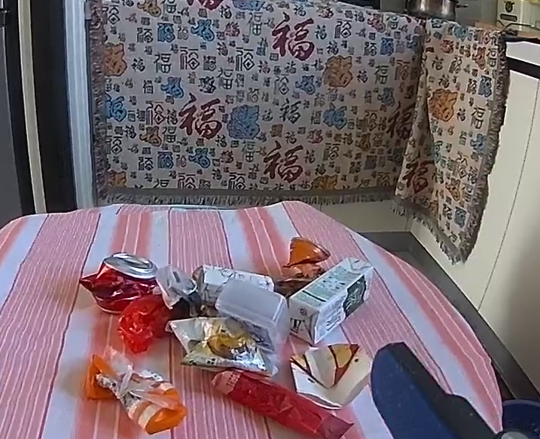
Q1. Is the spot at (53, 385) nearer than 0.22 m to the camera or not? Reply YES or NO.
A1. NO.

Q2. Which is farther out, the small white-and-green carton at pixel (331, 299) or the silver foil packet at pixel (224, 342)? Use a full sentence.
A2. In this photo, of the small white-and-green carton at pixel (331, 299) and the silver foil packet at pixel (224, 342), the more distant one is the small white-and-green carton.

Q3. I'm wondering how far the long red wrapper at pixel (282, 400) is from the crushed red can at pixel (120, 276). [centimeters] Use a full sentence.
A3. distance from the crushed red can at pixel (120, 276) to the long red wrapper at pixel (282, 400) is roughly 21.6 cm

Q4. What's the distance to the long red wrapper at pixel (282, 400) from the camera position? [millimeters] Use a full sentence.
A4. In this image, the depth of the long red wrapper at pixel (282, 400) is roughly 365 mm.

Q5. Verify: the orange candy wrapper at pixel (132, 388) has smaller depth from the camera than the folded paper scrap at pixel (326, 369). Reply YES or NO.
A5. YES.

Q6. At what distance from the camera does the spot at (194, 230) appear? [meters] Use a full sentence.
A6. The range from the camera to the spot at (194, 230) is 0.660 m.

